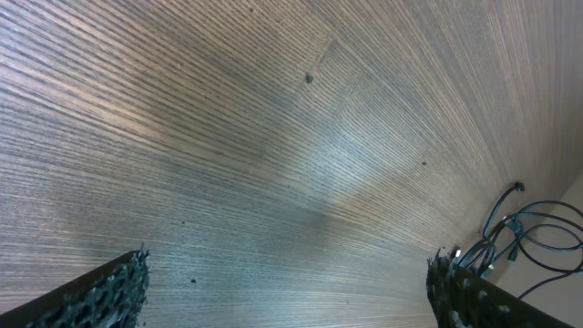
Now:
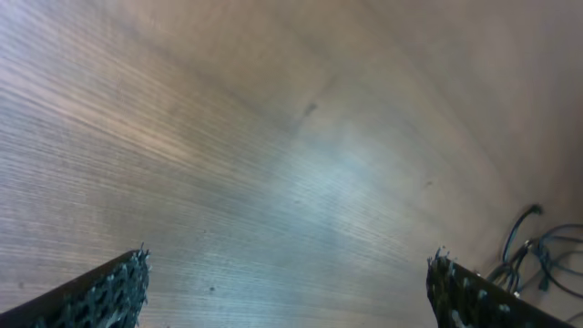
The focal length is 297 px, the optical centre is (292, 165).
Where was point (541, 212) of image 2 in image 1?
[522, 190]
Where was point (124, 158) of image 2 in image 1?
[78, 139]
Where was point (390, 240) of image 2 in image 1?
[380, 222]
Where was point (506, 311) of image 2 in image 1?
on the gripper
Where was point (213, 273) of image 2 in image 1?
[194, 265]
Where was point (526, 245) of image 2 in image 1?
[504, 220]
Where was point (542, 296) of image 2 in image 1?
[509, 265]
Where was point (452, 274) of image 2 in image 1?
on the gripper
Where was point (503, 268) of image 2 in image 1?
[482, 242]
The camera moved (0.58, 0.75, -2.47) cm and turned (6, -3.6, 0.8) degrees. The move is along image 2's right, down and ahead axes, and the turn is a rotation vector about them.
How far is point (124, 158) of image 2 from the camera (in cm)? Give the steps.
In image 1: (78, 139)
Lens distortion: small
Corrected for the turn = (78, 139) rotated by (-6, 3.6, -0.8) degrees = (106, 173)
Shift in x = 106 − 124 = -18 px
Pixels from centre = 106 − 292 = -186 px
Depth = (focal length × move right − pixels from centre × move ahead) ÷ shift = (297 × 0.58 − (-186) × (-2.47)) ÷ (-18) = (172.26 − 459.42) ÷ (-18) = -287.16 ÷ (-18) = 16.0 cm
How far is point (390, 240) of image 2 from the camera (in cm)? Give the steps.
In image 1: (380, 222)
Lens distortion: small
Corrected for the turn = (380, 222) rotated by (-6, 3.6, -0.8) degrees = (404, 255)
Shift in y = 255 − 240 = 15 px
Pixels from centre = 255 − 165 = 90 px
Depth = (focal length × move down − pixels from centre × move ahead) ÷ shift = (297 × 0.75 − 90 × (-2.47)) ÷ 15 = (222.75 − (-222.3)) ÷ 15 = 445.05 ÷ 15 = 29.7 cm
